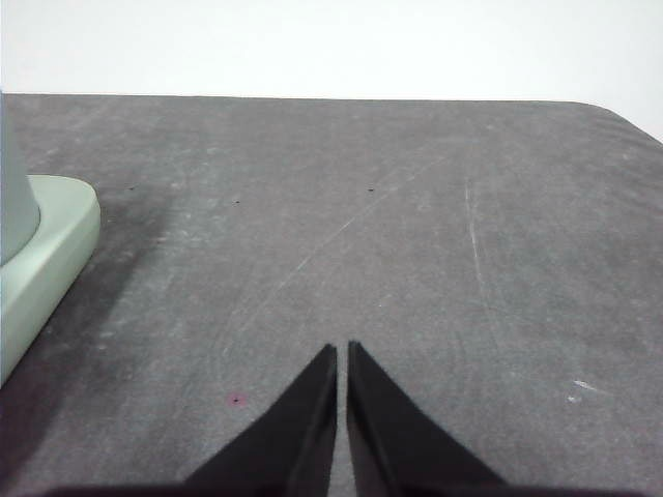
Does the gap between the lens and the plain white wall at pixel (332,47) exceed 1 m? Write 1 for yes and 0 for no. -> 0
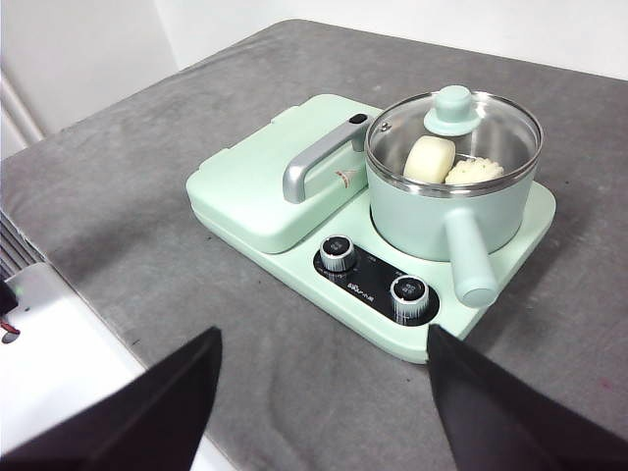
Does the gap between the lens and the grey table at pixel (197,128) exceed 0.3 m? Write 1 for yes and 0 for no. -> 1
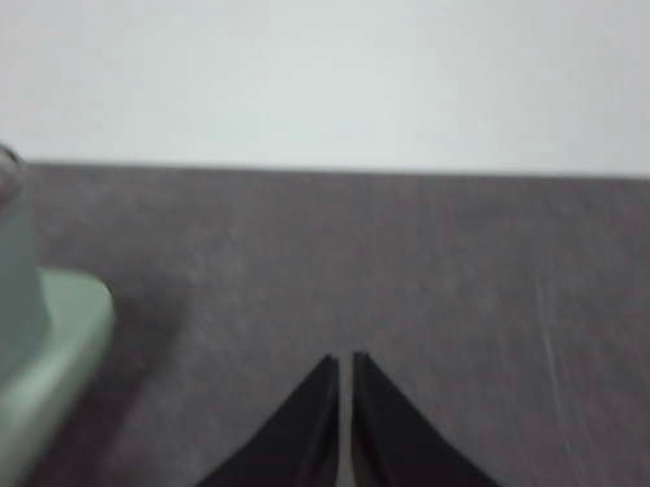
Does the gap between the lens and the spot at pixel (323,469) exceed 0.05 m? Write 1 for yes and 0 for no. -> 1
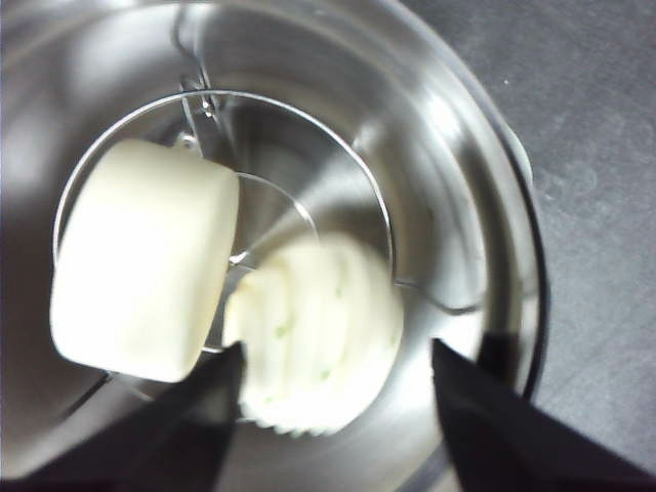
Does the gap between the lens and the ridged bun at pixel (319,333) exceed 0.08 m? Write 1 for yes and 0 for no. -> 1
